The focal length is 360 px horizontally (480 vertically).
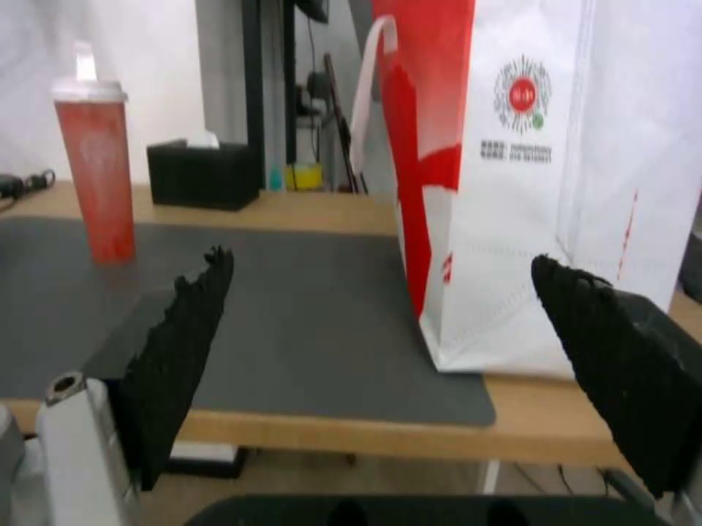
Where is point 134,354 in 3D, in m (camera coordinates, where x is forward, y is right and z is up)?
(0.078, -0.048, -0.015)

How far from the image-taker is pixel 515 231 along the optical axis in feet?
1.04

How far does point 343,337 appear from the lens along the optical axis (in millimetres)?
409

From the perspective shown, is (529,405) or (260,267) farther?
(260,267)

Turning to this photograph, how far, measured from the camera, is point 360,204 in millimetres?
875

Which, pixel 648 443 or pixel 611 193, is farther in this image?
pixel 611 193

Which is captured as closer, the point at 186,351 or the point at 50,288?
the point at 186,351

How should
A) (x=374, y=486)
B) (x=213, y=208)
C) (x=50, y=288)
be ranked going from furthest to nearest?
(x=374, y=486)
(x=213, y=208)
(x=50, y=288)

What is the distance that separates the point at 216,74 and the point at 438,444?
36.76 inches

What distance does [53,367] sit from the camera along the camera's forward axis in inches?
13.12

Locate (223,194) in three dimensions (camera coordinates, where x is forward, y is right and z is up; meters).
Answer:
(0.760, -0.277, 0.113)

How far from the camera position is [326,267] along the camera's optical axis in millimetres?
561

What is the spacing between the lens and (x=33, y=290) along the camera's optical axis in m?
0.44

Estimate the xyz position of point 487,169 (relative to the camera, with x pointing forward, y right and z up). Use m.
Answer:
(0.308, 0.118, 0.062)

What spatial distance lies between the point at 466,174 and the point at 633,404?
9.66 inches

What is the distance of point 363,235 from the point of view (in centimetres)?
69.2

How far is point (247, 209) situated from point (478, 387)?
1.954 ft

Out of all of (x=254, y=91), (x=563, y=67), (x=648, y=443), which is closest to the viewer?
(x=648, y=443)

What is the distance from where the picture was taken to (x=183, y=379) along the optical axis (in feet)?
0.31

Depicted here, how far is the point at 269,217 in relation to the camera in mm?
749

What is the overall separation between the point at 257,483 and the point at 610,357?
1.37 m

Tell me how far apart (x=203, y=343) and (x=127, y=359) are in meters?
0.03

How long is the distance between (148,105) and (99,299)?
0.61 m
